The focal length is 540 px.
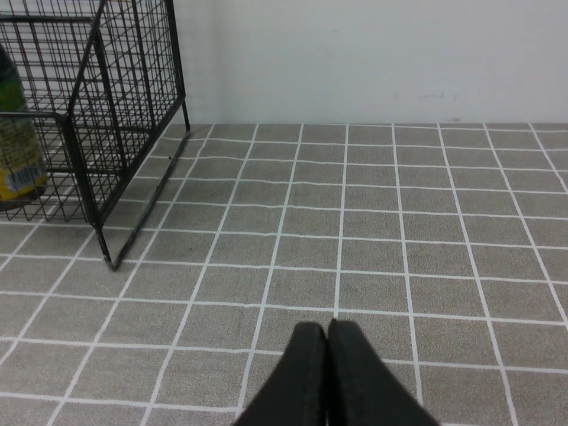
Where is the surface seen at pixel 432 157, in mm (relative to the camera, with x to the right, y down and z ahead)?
(146, -55, 525)

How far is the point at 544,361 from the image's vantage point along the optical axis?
12.66 inches

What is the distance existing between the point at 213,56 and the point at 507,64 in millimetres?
301

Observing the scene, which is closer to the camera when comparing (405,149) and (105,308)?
(105,308)

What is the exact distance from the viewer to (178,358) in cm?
32.5

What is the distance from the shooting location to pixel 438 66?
1.807 feet

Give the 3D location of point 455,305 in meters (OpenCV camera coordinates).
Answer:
(0.116, 0.063, 0.360)

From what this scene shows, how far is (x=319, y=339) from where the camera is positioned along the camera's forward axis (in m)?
0.107

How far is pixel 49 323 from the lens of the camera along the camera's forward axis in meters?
0.351

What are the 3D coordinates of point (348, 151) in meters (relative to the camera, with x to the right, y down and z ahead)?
(0.065, -0.062, 0.537)

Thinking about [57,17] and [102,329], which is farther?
[57,17]

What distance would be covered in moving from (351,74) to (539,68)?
0.191m

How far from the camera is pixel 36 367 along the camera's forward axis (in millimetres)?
322

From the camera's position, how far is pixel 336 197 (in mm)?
468

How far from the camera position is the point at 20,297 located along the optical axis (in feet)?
1.217

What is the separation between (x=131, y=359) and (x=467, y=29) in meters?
0.431

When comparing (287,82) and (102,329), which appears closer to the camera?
(102,329)

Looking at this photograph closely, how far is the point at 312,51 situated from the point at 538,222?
0.896 feet

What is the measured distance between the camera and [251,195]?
0.473m

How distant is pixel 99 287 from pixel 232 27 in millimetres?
295

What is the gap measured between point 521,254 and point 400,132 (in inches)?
8.30
